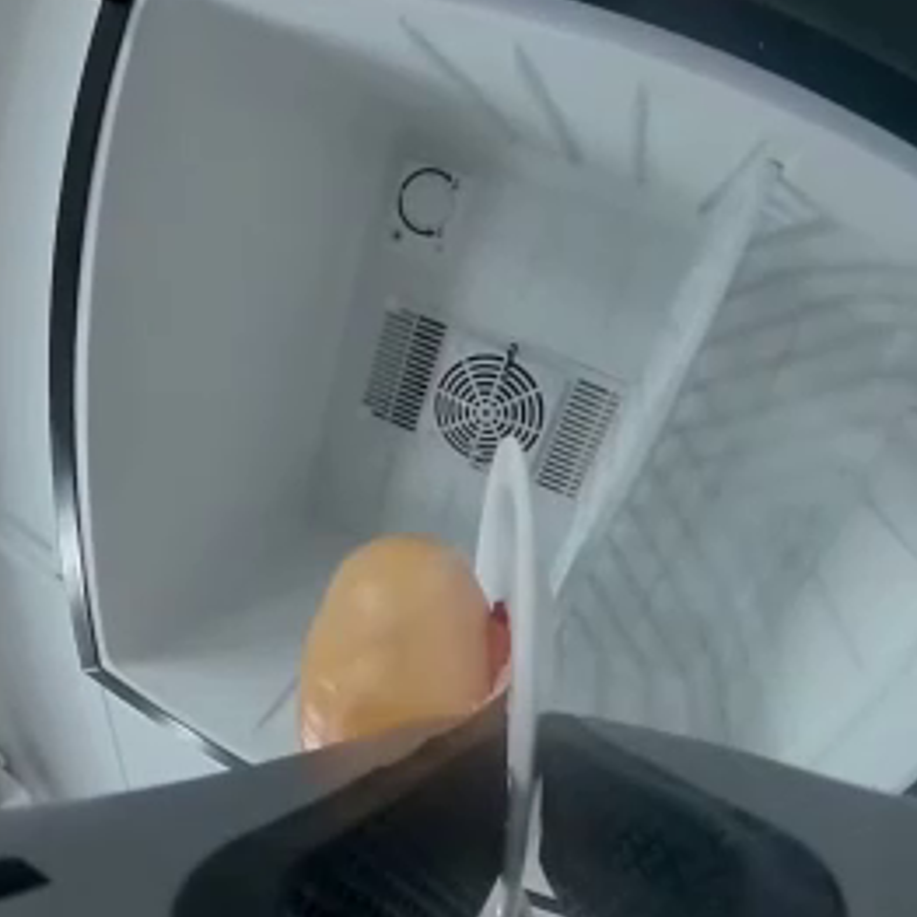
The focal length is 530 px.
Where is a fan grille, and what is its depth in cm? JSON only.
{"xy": [488, 400], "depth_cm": 37.9}
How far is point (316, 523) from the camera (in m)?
0.451
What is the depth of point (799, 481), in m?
0.357
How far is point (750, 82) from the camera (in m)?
0.118
